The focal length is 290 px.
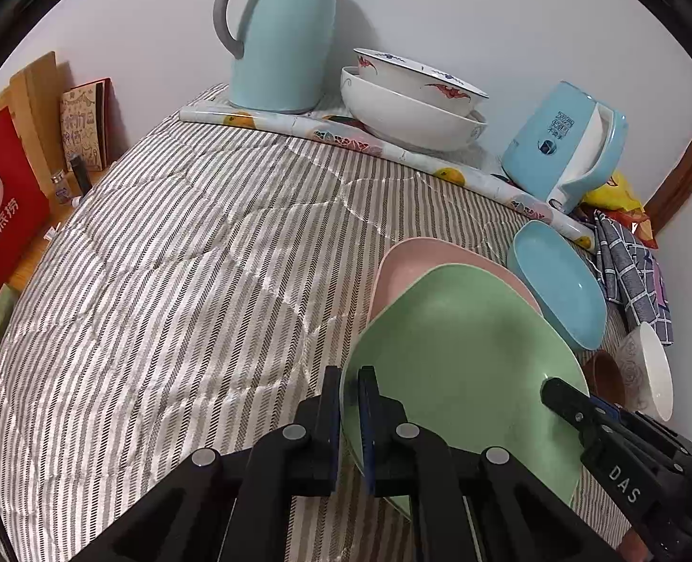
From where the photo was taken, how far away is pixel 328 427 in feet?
0.262

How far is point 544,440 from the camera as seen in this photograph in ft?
0.420

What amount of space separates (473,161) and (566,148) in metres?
0.148

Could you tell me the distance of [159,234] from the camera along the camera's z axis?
0.187m

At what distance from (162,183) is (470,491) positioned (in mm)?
296

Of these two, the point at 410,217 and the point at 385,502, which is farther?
the point at 410,217

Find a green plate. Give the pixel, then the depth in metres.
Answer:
(466, 351), 0.157 metres

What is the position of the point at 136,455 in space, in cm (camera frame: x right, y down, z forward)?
(-11.3, 9.1, 10.4)

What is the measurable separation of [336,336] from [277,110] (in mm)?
295

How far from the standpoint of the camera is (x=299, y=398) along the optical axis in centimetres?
14.9

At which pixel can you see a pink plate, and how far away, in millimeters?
[400, 264], 197 millimeters

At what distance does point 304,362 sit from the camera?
0.531ft

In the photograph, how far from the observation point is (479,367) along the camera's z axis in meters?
0.154

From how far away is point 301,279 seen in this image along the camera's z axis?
0.193 m

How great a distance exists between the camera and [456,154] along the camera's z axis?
0.376m

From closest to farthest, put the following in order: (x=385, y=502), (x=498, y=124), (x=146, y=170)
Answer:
1. (x=385, y=502)
2. (x=146, y=170)
3. (x=498, y=124)

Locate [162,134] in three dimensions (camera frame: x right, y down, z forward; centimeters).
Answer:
(-21.2, -17.5, 26.0)

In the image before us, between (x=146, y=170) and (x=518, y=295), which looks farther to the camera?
(x=146, y=170)

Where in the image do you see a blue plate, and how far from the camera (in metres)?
[559, 284], 0.260 metres

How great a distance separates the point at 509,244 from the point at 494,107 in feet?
0.952
